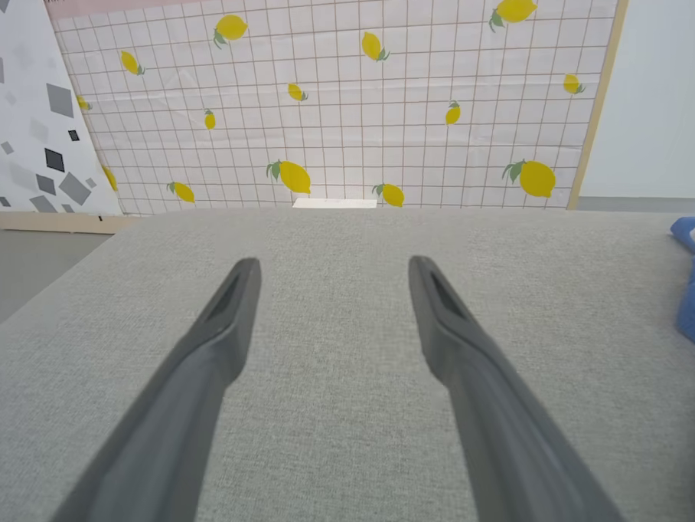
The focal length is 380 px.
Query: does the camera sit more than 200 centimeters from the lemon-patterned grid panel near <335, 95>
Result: no
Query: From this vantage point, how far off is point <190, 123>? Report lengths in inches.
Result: 36.9
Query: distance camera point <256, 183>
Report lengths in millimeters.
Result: 1012
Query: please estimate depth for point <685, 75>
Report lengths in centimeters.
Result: 90.1
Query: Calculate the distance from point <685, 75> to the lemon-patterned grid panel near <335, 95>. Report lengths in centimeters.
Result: 84.1
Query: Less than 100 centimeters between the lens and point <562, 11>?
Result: yes
